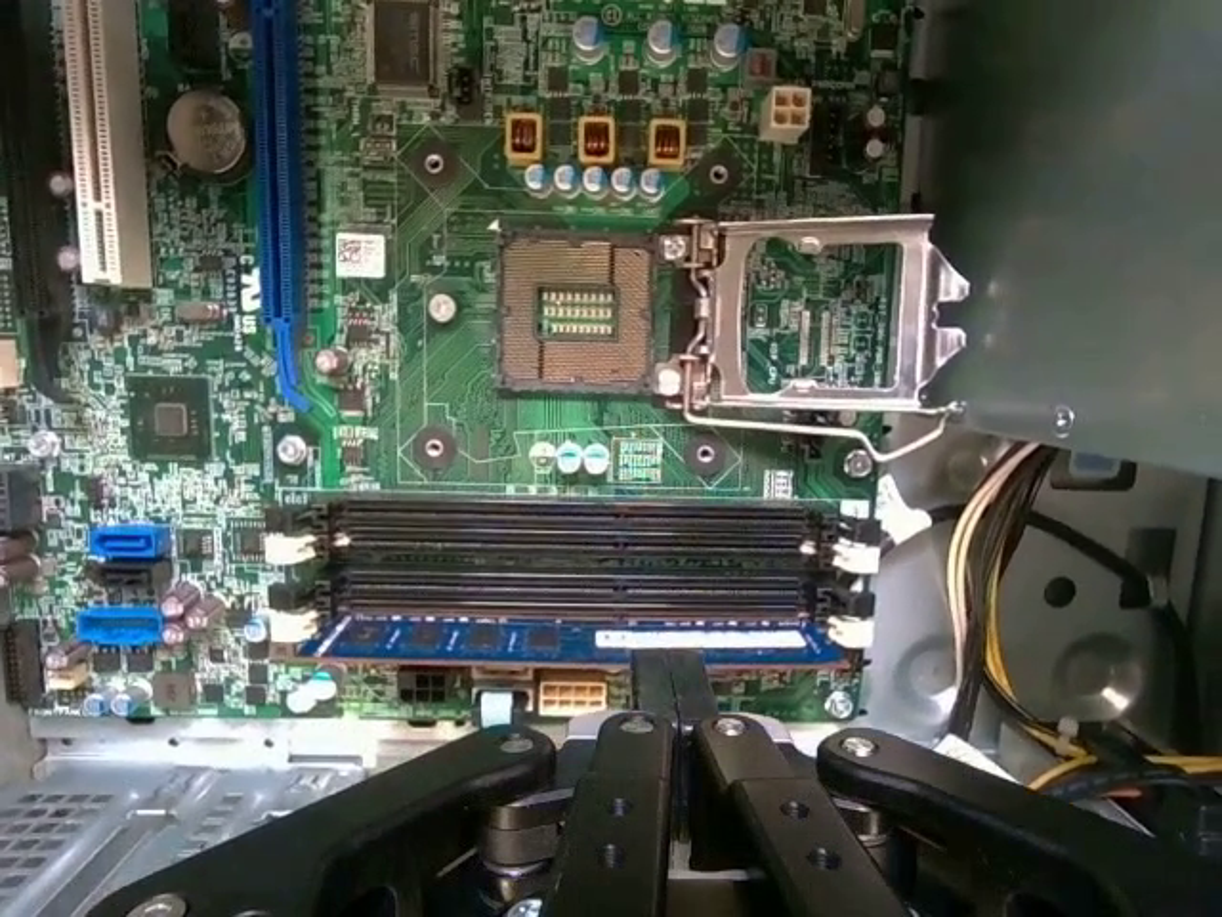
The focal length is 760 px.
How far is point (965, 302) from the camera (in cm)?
18.3
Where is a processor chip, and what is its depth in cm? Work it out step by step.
Position in the image: (575, 291)
Opposite edges: (576, 235), (576, 390)
Apparent size = 390 - 235 = 155 px
True size: about 4.1 cm
Distance = focal length * true size / apparent size = 760 * 4.1 / 155 = 20.1 cm
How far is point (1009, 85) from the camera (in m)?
0.169
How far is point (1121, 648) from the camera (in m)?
0.237
